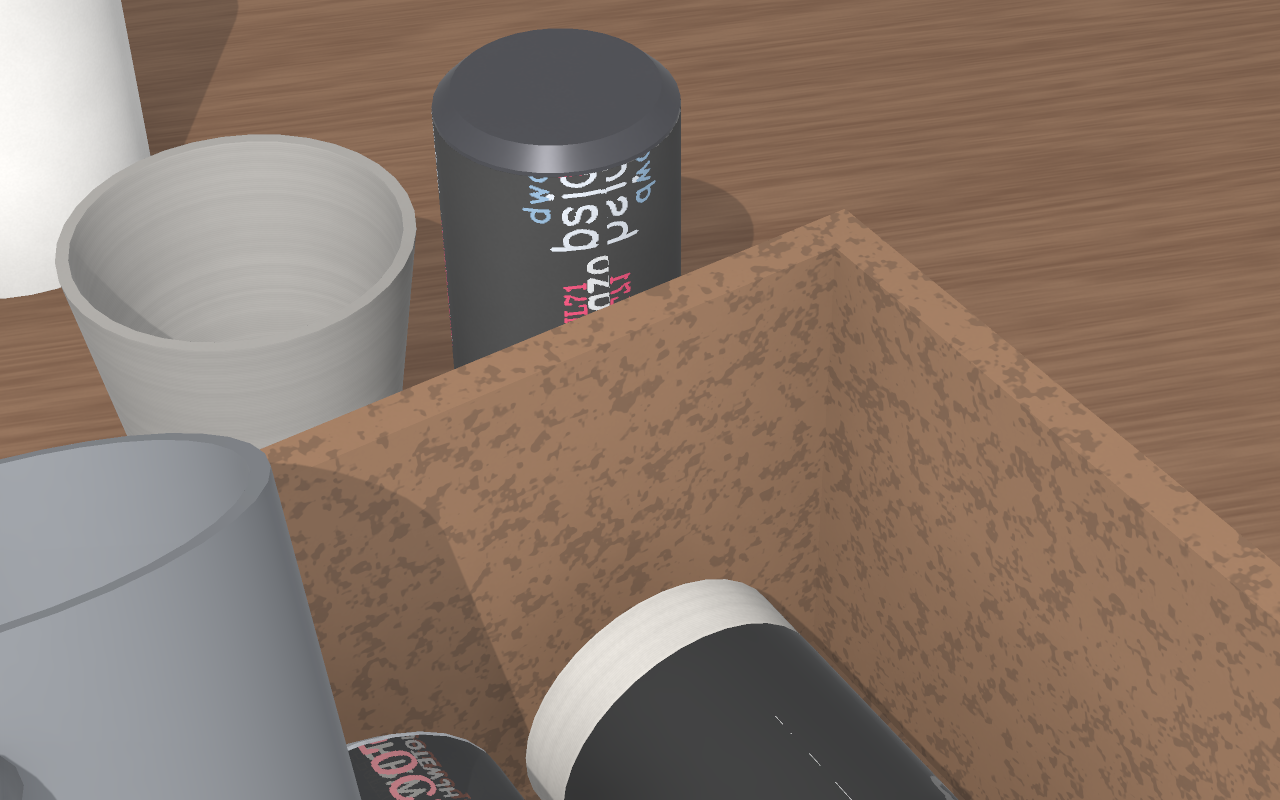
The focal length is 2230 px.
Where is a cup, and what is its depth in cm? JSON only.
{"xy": [239, 278], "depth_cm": 56.6}
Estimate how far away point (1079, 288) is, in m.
0.634
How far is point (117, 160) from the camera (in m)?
0.634
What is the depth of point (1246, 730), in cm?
39.3
